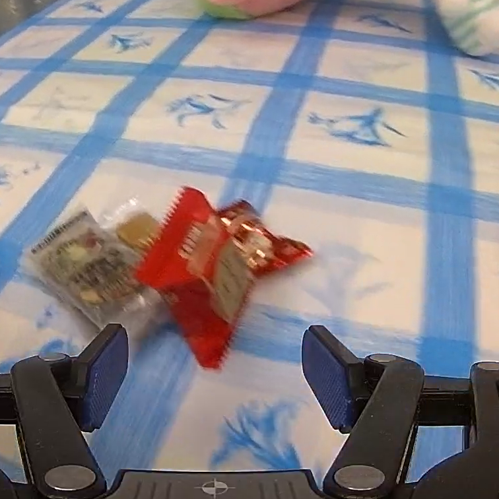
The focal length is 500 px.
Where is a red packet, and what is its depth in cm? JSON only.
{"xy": [195, 262], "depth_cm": 18.8}
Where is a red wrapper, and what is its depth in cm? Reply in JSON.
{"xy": [268, 253], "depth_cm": 23.3}
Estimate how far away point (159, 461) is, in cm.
17.8
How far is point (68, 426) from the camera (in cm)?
7.0
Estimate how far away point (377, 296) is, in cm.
22.6
